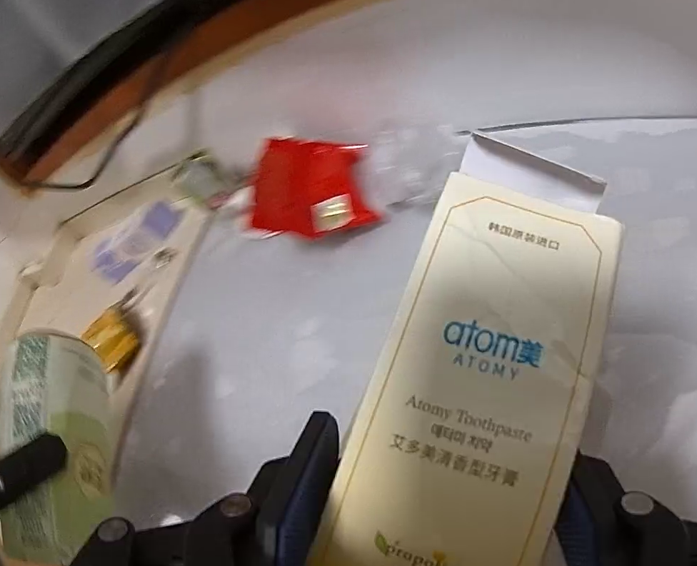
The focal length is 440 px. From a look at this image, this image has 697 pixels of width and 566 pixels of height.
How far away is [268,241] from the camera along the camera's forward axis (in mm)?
326

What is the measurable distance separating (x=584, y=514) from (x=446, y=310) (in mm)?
56

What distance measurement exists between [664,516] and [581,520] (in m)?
0.017

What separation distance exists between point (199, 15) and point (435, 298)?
0.291 metres

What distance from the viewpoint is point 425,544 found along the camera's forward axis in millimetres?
78

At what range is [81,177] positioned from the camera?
0.474 metres

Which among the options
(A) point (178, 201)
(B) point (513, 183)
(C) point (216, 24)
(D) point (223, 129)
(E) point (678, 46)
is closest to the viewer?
(B) point (513, 183)

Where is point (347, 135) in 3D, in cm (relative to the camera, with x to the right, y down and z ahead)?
(-0.4, -11.4, 32.6)

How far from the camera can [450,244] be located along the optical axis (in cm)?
11.0

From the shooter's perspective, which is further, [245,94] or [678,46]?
[245,94]

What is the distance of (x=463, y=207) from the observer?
0.114 metres

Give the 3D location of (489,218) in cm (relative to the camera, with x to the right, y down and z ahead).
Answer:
(3.7, -1.7, 11.0)

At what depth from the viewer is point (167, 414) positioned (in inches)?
11.29

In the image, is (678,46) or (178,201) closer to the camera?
(678,46)

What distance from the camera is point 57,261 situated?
0.599 m

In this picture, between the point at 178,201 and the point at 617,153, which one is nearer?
the point at 617,153

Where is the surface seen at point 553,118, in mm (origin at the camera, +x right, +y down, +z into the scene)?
(131, -112, 253)

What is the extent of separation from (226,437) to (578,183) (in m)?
0.230

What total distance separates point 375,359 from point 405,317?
12.2 centimetres

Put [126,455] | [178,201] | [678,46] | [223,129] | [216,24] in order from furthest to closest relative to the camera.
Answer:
[178,201] > [223,129] > [126,455] > [216,24] > [678,46]

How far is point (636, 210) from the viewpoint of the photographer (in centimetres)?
18.8

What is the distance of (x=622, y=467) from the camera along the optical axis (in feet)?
0.441

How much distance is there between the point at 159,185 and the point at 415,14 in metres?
0.345
